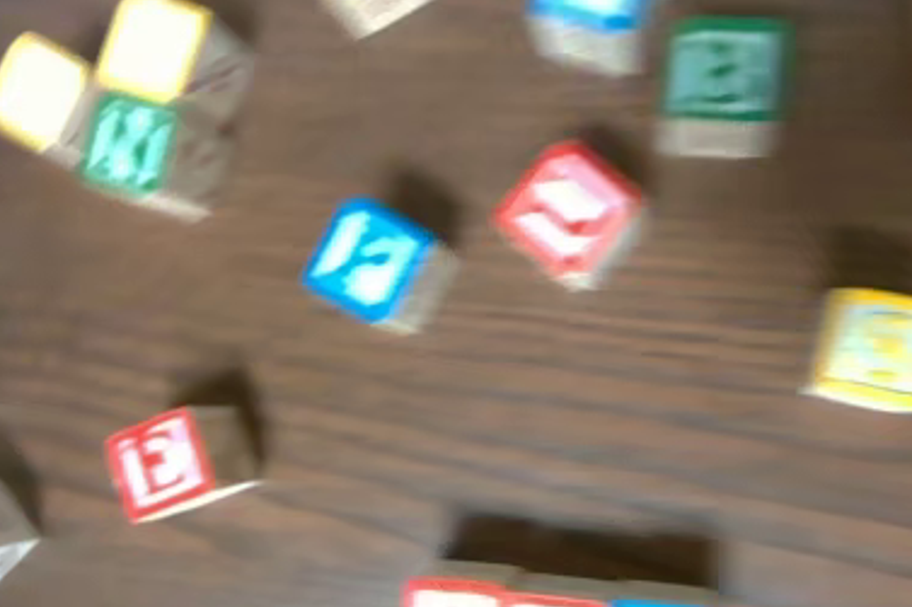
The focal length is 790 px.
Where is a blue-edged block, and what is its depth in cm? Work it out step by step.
Position in the image: (366, 262)
Endpoints: (343, 307), (395, 214)
Size in pixels = √((395 - 343)² + (307 - 214)²) = 107 px
Real size ≈ 3.2 cm
Depth = focal length · real size / size in pixels = 790 · 3.2 / 107 = 23.6 cm
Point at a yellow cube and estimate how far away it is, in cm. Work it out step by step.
Position in the image: (889, 349)
Endpoints: (875, 407), (897, 295)
Size in pixels = √((897 - 875)² + (407 - 295)²) = 114 px
Real size ≈ 3.1 cm
Depth = focal length · real size / size in pixels = 790 · 3.1 / 114 = 21.5 cm
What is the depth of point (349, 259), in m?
0.238
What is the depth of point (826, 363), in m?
0.218
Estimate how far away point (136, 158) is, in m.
0.250
